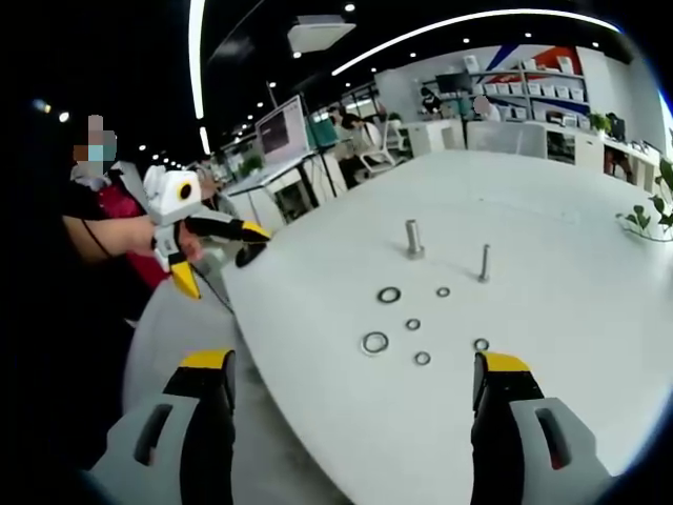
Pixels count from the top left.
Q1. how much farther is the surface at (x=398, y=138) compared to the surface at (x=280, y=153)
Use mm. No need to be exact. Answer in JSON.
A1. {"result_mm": 2147}

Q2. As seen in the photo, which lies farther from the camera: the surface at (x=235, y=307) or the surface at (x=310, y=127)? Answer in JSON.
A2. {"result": "surface at (x=310, y=127)"}

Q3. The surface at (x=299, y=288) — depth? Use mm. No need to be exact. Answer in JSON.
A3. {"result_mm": 396}

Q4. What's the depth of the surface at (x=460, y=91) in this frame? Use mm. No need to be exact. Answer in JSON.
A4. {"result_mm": 2387}

